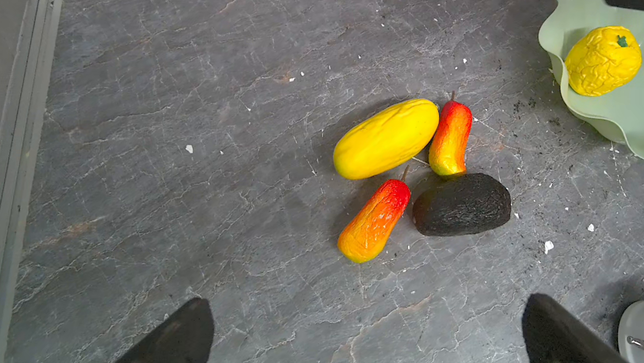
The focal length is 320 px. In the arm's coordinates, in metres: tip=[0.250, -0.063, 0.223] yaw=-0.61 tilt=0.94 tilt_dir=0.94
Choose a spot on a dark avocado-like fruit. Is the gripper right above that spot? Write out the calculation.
Dark avocado-like fruit: at (467, 206)
Where the gripper would land: (358, 314)
Error right in the image ≈ 0.094 m
Error up in the image ≈ 0.078 m
Image right, in the arm's axes = (cos(yaw), sin(yaw)) = (cos(-0.61), sin(-0.61)) = (0.820, -0.573)
Image up, in the arm's axes = (-sin(yaw), cos(yaw)) = (0.573, 0.820)
Move = error right × image right + error up × image up = 0.094 × (0.820, -0.573) + 0.078 × (0.573, 0.820) = (0.122, 0.010) m
Goal = tip + move = (0.250, -0.063) + (0.122, 0.010) = (0.372, -0.053) m
Length of the move = √(0.122² + 0.010²) = 0.122 m
Lined up (within 0.02 m)? 0.122 ≥ 0.02, so no
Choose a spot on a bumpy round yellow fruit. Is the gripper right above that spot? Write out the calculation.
Bumpy round yellow fruit: at (605, 58)
Where the gripper would land: (358, 314)
Error right in the image ≈ 0.262 m
Error up in the image ≈ 0.224 m
Image right, in the arm's axes = (cos(yaw), sin(yaw)) = (cos(-0.61), sin(-0.61)) = (0.820, -0.573)
Image up, in the arm's axes = (-sin(yaw), cos(yaw)) = (0.573, 0.820)
Move = error right × image right + error up × image up = 0.262 × (0.820, -0.573) + 0.224 × (0.573, 0.820) = (0.343, 0.034) m
Goal = tip + move = (0.250, -0.063) + (0.343, 0.034) = (0.593, -0.029) m
Length of the move = √(0.343² + 0.034²) = 0.345 m
Lined up (within 0.02 m)? 0.345 ≥ 0.02, so no
